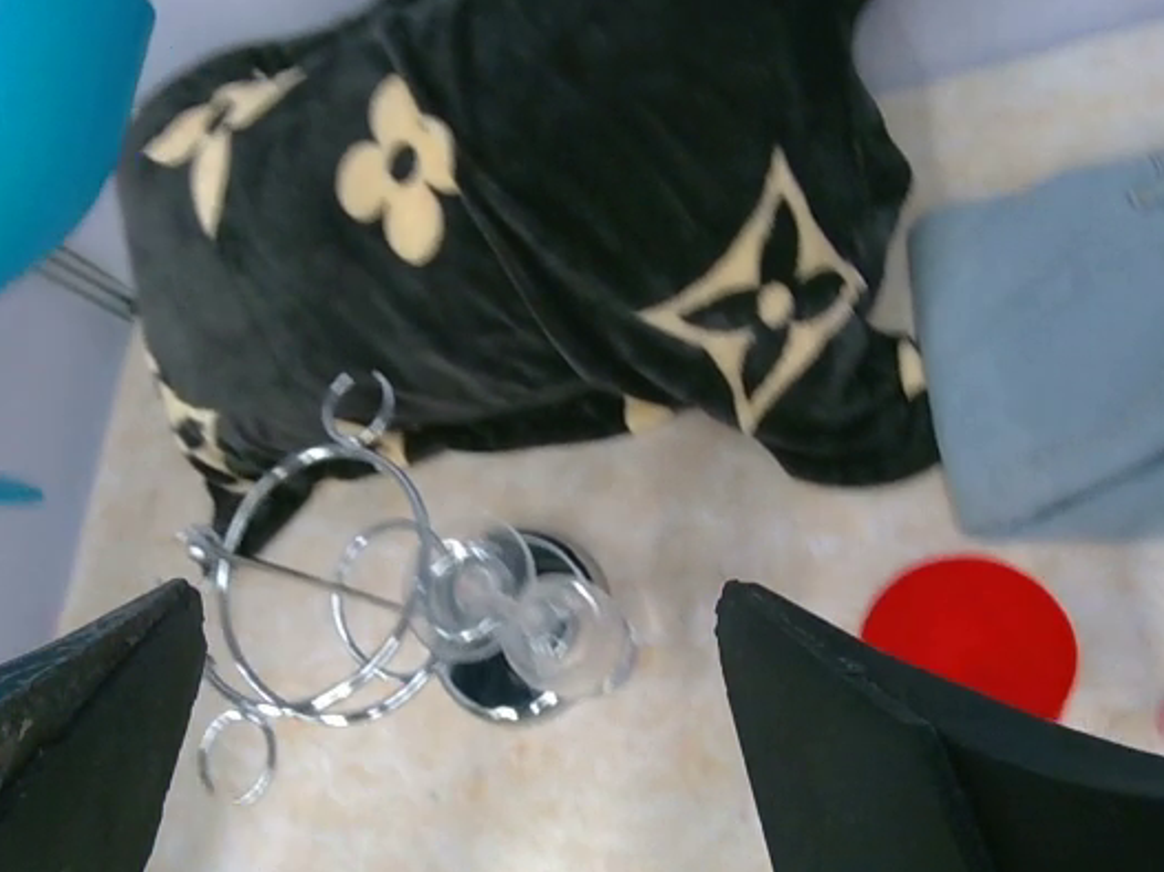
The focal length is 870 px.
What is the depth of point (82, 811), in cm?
10.1
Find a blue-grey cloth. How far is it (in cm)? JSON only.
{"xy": [1054, 288], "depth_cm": 50.8}
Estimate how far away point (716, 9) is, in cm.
46.6
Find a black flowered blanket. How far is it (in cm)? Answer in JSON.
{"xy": [579, 188], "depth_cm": 50.2}
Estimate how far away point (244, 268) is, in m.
0.63
